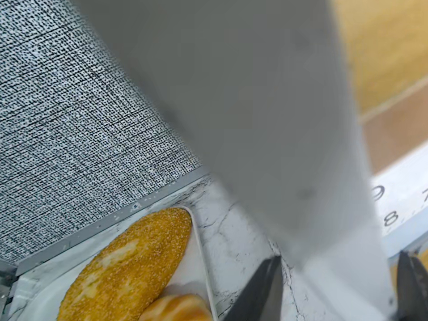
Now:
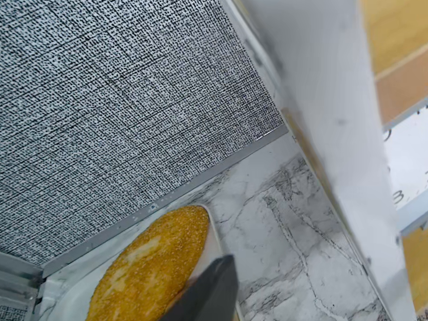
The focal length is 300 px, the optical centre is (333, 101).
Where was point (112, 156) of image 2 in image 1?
[94, 152]
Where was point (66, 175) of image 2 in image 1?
[45, 170]
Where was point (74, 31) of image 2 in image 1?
[56, 20]
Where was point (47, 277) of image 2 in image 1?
[20, 275]
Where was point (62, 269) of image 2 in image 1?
[36, 268]
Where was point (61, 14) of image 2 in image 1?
[42, 2]
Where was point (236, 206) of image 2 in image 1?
[221, 210]
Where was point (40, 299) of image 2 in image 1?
[11, 299]
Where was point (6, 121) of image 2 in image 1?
out of view
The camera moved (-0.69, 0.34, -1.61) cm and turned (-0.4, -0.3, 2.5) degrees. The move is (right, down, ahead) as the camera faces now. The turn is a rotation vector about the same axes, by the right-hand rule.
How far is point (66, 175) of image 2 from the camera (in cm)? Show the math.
In image 1: (45, 170)
Lens distortion: small, but non-square pixels can throw off triangulation
Depth by eye ≈ 42.0 cm
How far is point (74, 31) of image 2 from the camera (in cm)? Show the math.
In image 1: (56, 20)
Lens distortion: small, but non-square pixels can throw off triangulation
Depth by eye ≈ 34.3 cm
